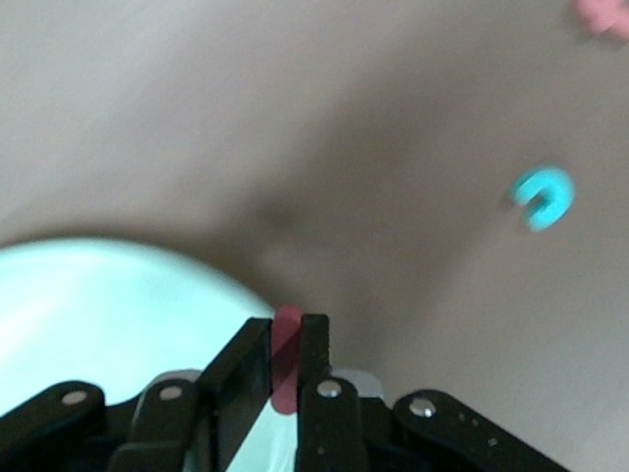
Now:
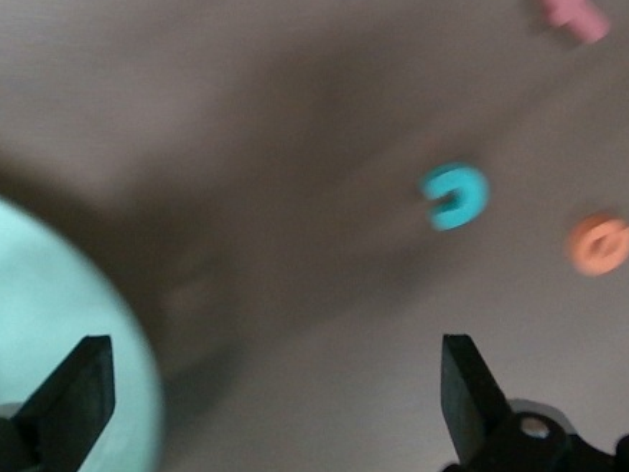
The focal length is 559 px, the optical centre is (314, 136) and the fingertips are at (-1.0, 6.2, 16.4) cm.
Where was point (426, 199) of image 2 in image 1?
[519, 204]
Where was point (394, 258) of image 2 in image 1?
[501, 261]
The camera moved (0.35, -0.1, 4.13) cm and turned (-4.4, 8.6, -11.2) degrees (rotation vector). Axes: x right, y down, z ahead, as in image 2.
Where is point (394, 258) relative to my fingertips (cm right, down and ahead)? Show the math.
In image 1: (501, 261)
Lens distortion: small
With the camera's turn undone = (501, 261) rotated by (4.4, -8.6, 11.2) degrees = (388, 237)
Disparity in y = 237 - 258 = -21 px
Pixels from centre = 237 - 136 = 101 px
Depth = (focal length * move down - pixels from centre * move ahead) / disparity = (559 * (-0.1) - 101 * 4.13) / (-21) = (-55.9 - 417.13) / (-21) = -473.03 / (-21) = 22.5 cm
Right of the camera = (x - centre x) * depth / focal length = (394 - 314) * 22.5 / 559 = 3.2 cm
Down from the camera = (y - centre y) * depth / focal length = (258 - 136) * 22.5 / 559 = 4.9 cm
From the fingertips = (right, down, depth) - fingertips = (3.2, 4.9, 22.5) - (-1.0, 6.2, 16.4) = (4.2, -1.3, 6.1) cm
Between the fingers? no
